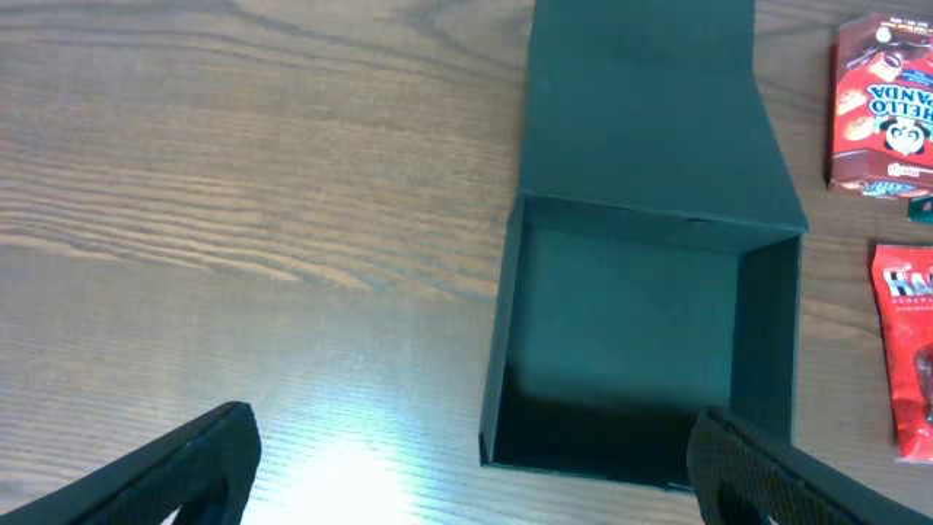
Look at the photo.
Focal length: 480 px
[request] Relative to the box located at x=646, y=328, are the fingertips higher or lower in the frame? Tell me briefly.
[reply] In the frame, the fingertips appear lower than the box located at x=646, y=328.
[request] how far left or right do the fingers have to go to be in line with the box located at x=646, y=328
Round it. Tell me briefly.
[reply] Maybe 6 in right.
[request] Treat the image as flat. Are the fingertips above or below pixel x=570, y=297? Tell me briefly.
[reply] In the image, the fingertips are below pixel x=570, y=297.
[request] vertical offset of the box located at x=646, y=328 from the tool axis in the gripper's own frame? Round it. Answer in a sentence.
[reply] It's 6 in down in the gripper's frame.
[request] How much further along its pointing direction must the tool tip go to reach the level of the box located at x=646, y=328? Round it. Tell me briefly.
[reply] 10 in more.
